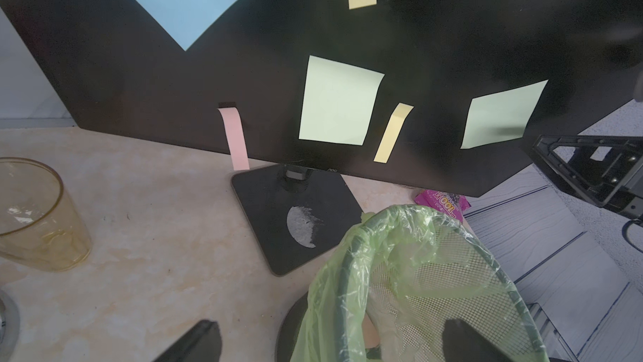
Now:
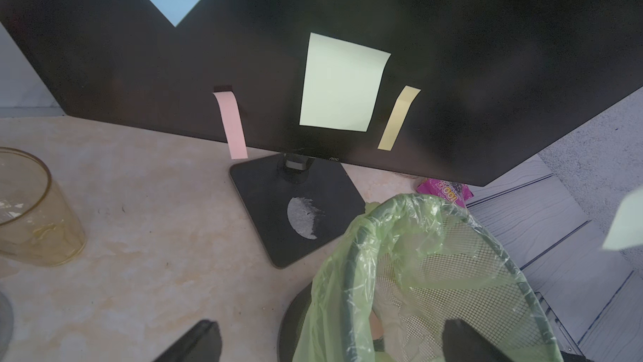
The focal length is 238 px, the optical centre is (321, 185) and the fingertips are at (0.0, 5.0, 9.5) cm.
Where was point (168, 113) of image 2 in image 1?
[174, 127]
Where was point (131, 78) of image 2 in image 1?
[141, 94]
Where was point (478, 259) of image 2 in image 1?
[471, 268]
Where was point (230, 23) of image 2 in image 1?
[235, 46]
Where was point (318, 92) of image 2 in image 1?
[316, 109]
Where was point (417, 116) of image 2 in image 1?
[411, 130]
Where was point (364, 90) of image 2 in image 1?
[360, 107]
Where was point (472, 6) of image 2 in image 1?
[460, 32]
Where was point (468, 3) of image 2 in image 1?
[456, 29]
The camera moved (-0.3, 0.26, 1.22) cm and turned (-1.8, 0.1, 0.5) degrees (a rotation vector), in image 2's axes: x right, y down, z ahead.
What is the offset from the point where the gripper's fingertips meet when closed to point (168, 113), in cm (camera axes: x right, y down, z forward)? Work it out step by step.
In image 1: (174, 127)
Lens distortion: small
Corrected for the turn = (174, 127) rotated by (1.8, -0.1, -0.5) degrees = (172, 120)
Shift in y = 120 − 113 = 7 px, too small to triangulate
Estimated depth ≈ 25.5 cm
Right of the camera ≈ -16.4 cm
Down from the camera ≈ -7.2 cm
From the fingertips = (right, down, depth) − fingertips = (-16.4, -7.2, 25.5) − (0.0, 5.0, 9.5) = (-16.4, -12.2, 16.0) cm
Would the fingertips close on that exact spot? no
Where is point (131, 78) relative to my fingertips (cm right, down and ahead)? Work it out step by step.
In image 1: (141, 94)
Lens distortion: small
Corrected for the turn = (141, 94) rotated by (1.8, -0.1, -0.5) degrees = (137, 87)
Shift in y = 87 − 78 = 9 px, too small to triangulate
Estimated depth ≈ 21.6 cm
Right of the camera ≈ -17.3 cm
Down from the camera ≈ -9.2 cm
From the fingertips = (right, down, depth) − fingertips = (-17.3, -9.2, 21.6) − (0.0, 5.0, 9.5) = (-17.3, -14.2, 12.1) cm
Would the fingertips close on that exact spot? no
